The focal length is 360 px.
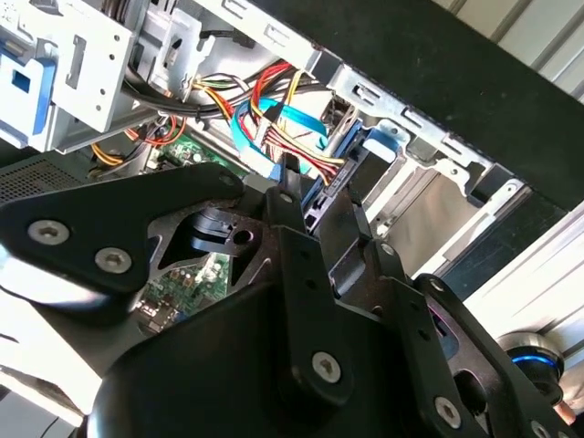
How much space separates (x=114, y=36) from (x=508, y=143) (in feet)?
0.627

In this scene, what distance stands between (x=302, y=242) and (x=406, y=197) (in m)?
0.275

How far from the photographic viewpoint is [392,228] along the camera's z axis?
1.174 feet

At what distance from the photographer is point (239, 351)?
68 mm

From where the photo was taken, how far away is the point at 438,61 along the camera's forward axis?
143mm

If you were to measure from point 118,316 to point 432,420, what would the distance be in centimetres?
6.2

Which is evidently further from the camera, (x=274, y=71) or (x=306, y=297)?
(x=274, y=71)

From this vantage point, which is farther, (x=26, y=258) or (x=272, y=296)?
(x=272, y=296)

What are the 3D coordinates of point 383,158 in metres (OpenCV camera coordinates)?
(0.046, -0.029, 0.177)

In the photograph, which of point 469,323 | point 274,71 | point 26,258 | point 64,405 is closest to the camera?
point 26,258

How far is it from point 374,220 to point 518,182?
20.5 cm

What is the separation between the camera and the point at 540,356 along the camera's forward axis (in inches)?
14.57

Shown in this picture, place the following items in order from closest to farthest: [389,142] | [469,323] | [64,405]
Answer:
[469,323], [389,142], [64,405]

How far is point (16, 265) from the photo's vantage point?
0.062 meters

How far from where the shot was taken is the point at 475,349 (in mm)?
98

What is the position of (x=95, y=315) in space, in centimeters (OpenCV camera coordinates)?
(-3.7, 1.8, 6.7)

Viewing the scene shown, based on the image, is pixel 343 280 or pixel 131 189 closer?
pixel 131 189

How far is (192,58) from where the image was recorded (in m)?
0.277

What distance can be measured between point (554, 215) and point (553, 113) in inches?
1.79

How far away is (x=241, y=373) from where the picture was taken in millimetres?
64

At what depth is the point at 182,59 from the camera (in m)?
0.279

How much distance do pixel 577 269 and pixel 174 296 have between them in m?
0.442

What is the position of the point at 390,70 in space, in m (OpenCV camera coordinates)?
(0.041, -0.060, 0.148)
